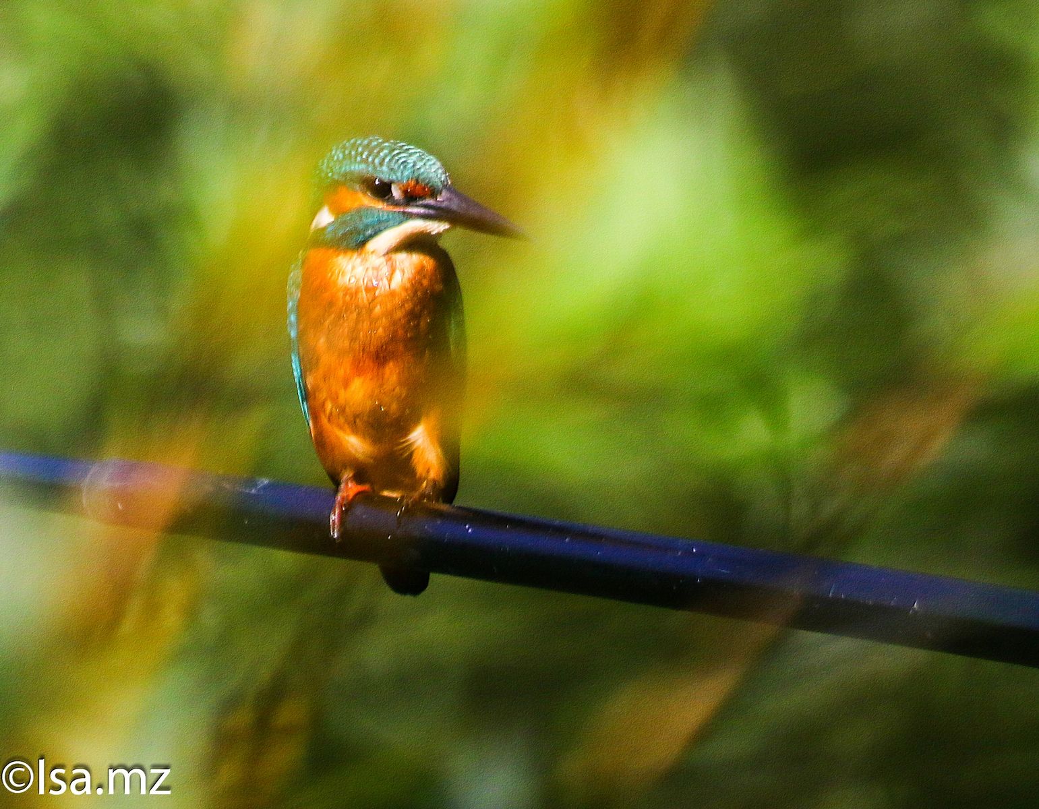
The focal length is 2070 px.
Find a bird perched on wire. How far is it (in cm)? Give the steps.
Location: (384, 327)
Edge pixels: (381, 140), (394, 589)
Size in the image = √((394 − 381)² + (589 − 140)²) = 449 px
True size ≈ 12.9 cm
Depth = focal length × true size ÷ size in the image = 2070 × 12.9 ÷ 449 = 59.5 cm
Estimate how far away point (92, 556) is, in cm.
55.3
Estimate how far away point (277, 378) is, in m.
0.574
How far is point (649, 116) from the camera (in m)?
0.507
